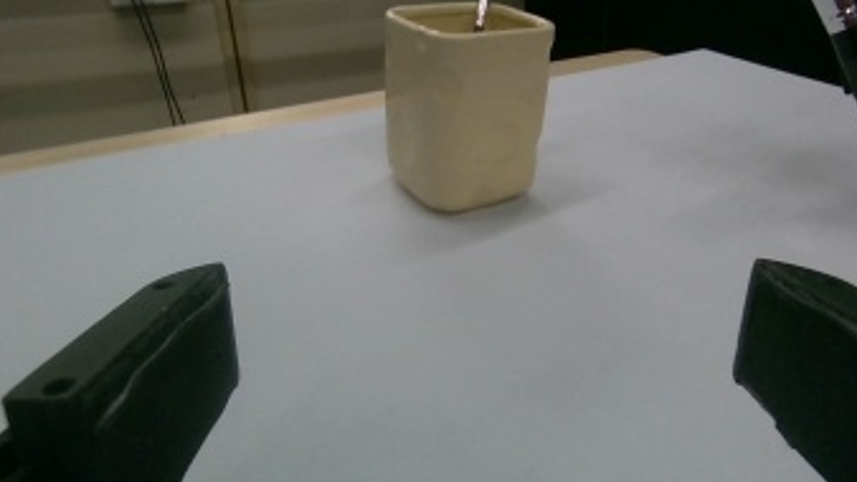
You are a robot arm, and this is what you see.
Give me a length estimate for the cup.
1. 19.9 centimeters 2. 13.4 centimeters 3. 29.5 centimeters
2
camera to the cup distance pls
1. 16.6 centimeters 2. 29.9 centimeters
2
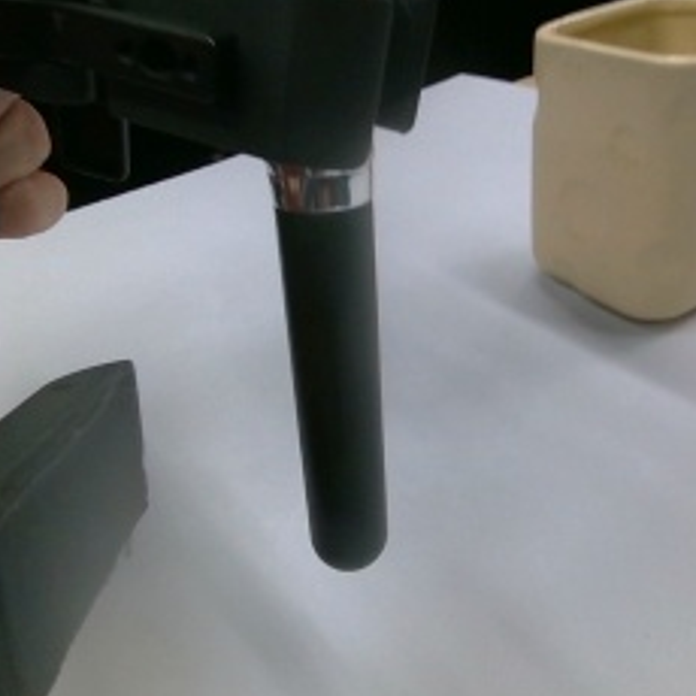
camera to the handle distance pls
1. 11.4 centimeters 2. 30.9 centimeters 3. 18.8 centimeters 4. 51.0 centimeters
1
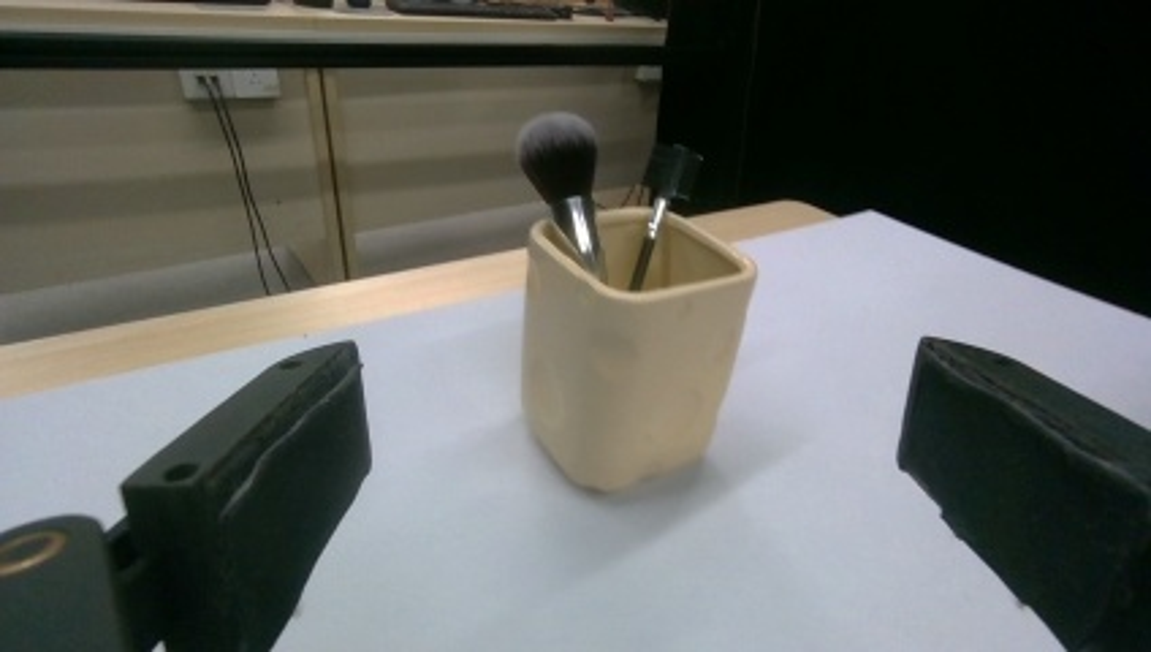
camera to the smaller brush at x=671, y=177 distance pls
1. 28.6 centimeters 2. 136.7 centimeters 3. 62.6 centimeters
1
